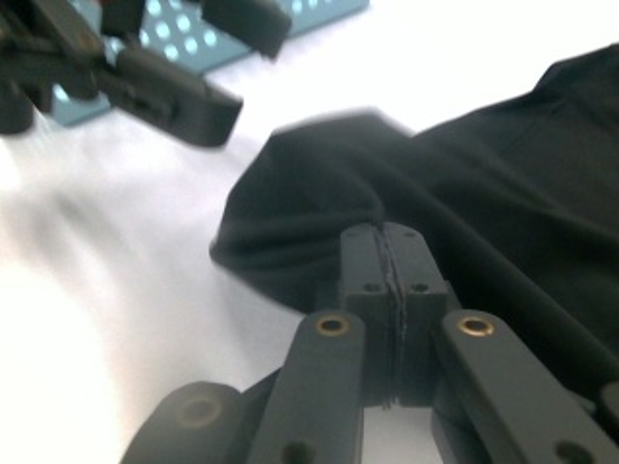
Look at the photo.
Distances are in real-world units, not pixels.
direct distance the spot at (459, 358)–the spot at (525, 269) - 0.128 metres
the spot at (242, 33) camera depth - 0.207 metres
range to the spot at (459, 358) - 0.061 metres
